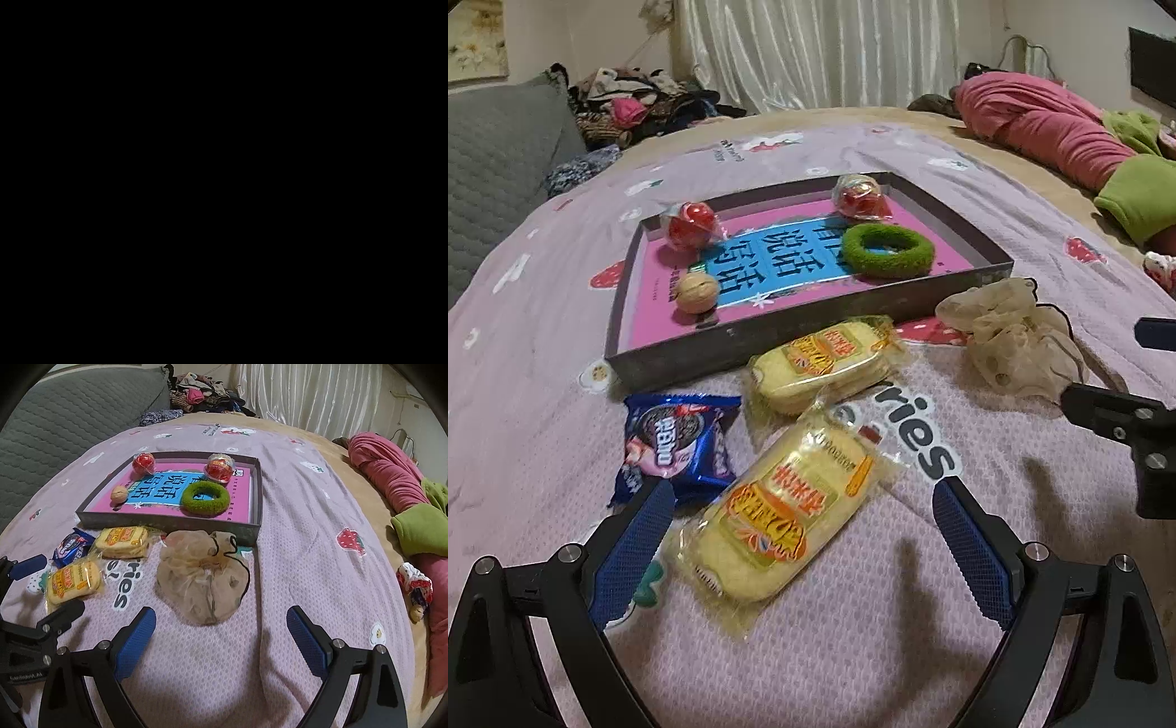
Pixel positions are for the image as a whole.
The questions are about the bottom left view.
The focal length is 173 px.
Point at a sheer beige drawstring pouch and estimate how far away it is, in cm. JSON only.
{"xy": [203, 576], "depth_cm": 14.6}
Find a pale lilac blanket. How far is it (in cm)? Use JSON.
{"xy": [294, 537], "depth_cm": 22.1}
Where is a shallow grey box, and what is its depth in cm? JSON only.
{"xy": [168, 525], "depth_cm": 20.8}
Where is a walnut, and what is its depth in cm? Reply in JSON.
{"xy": [120, 493], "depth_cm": 24.1}
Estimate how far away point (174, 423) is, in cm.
75.8
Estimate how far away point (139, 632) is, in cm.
8.7
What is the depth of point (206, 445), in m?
0.415
